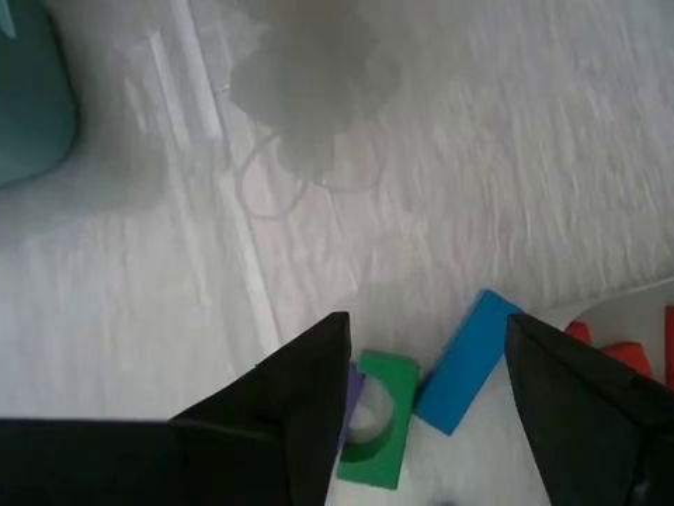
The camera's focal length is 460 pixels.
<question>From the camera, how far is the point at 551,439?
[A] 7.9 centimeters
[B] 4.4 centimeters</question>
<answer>A</answer>
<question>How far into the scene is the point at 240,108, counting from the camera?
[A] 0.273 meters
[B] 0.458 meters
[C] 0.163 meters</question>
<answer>A</answer>
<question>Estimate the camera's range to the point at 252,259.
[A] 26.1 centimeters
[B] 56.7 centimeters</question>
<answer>A</answer>
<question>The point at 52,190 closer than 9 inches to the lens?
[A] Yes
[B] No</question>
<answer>B</answer>
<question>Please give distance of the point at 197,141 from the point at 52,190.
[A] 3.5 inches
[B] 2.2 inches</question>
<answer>A</answer>
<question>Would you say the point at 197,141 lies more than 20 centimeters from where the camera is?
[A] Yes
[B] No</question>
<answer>A</answer>
